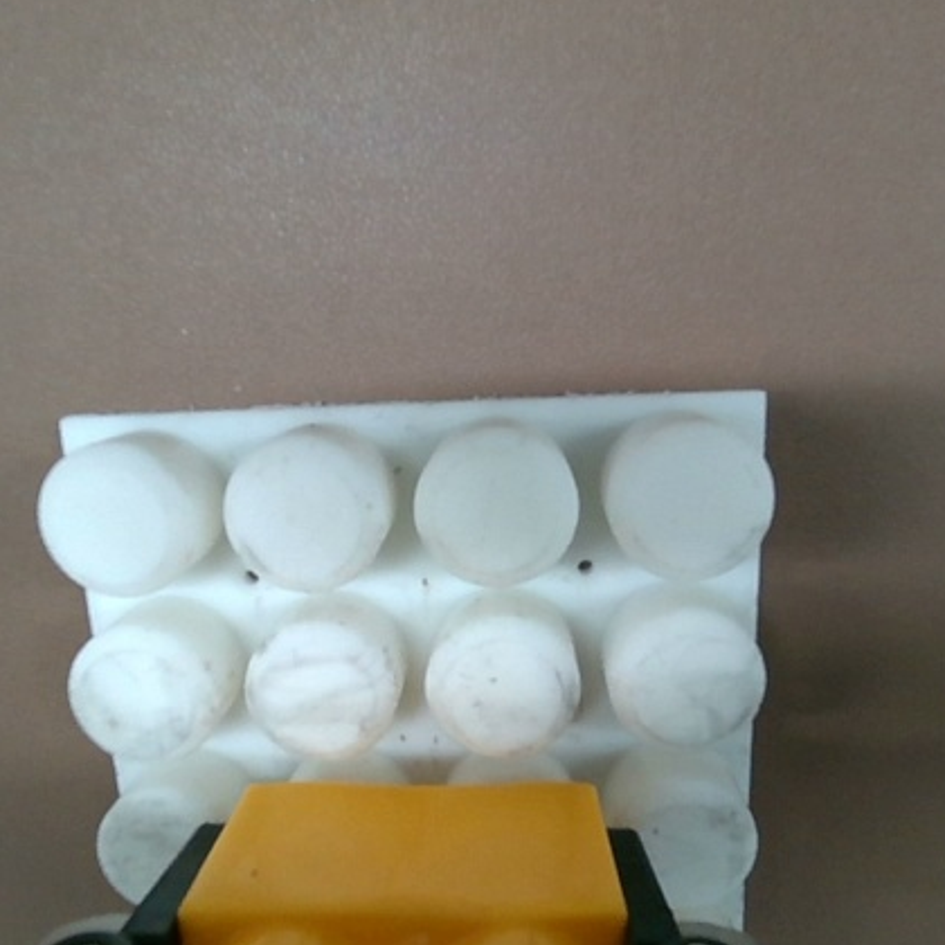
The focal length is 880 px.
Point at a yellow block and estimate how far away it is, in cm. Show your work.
Location: (433, 925)
Endpoints: (181, 924), (624, 924)
Size in pixels = 624 − 181 = 443 px
True size ≈ 6.1 cm
Distance = focal length × true size / size in pixels = 880 × 6.1 / 443 = 12.1 cm
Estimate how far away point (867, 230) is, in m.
0.151
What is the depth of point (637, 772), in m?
0.159
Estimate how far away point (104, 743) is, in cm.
15.6
